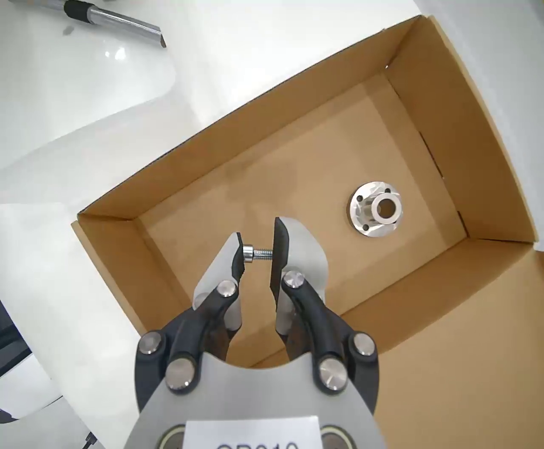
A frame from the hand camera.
(1) what depth is the bolt near [247, 252] at
(1) 12.0 cm
(2) 6.6 cm
Solution: (1)
(2) Give me the range from the camera to point [488, 304].
(1) 7.0 cm
(2) 3.5 cm
(3) 14.1 cm
Solution: (3)
(3) Nearer to camera: point [126, 15], or point [65, 323]?
(1) point [65, 323]
(2) point [126, 15]
Solution: (2)
(4) Give the depth of point [377, 16] relative to the camera.
(1) 10.3 cm
(2) 19.6 cm
Solution: (2)
(5) What's the distance between point [65, 323] and point [488, 304]?
(1) 164.0 cm
(2) 81.1 cm
(3) 40.1 cm
(4) 19.8 cm
Solution: (3)
